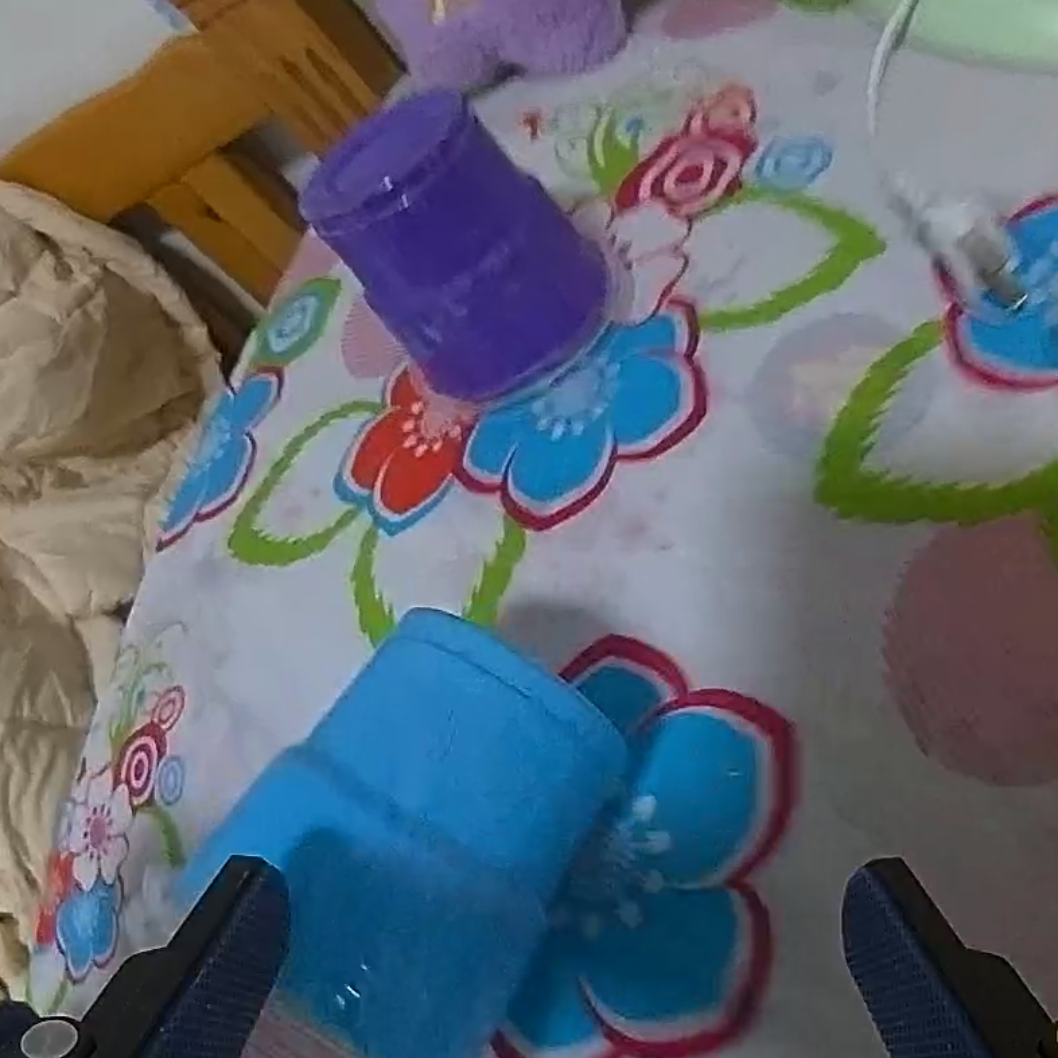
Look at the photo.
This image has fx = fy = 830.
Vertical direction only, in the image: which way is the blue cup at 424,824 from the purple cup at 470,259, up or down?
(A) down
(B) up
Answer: (A)
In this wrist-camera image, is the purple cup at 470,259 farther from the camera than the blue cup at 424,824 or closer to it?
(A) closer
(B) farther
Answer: (B)
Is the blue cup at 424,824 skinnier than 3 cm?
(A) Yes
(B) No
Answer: (B)
